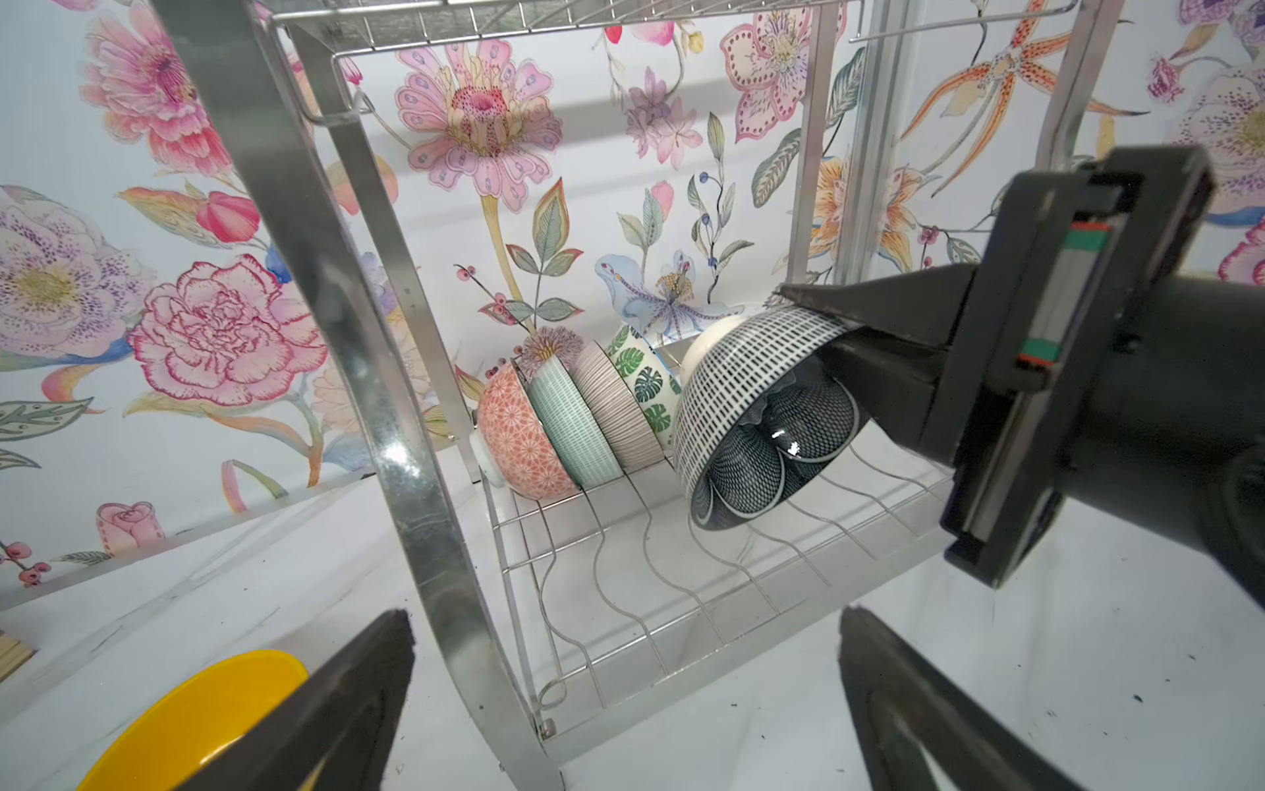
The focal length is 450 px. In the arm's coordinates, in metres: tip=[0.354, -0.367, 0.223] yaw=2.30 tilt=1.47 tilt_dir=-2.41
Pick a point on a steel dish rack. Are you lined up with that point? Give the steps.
Steel dish rack: pixel (626, 619)
Spot straight below the gripper: below the picture
Error right in the picture ≈ -0.018 m
Error up in the picture ≈ 0.134 m
Picture right, in the arm's axes = (cos(yaw), sin(yaw)) = (cos(2.30), sin(2.30)) = (-0.666, 0.746)
Picture up, in the arm's axes = (-sin(yaw), cos(yaw)) = (-0.746, -0.666)
Move = error right × picture right + error up × picture up = -0.018 × (-0.666, 0.746) + 0.134 × (-0.746, -0.666) = (-0.088, -0.103) m
Target = tip + move = (0.354, -0.367) + (-0.088, -0.103) = (0.266, -0.470) m
Distance to move = √((-0.088)² + (-0.103)²) = 0.135 m
Lined up (within 0.02 m)? 0.135 ≥ 0.02, so no
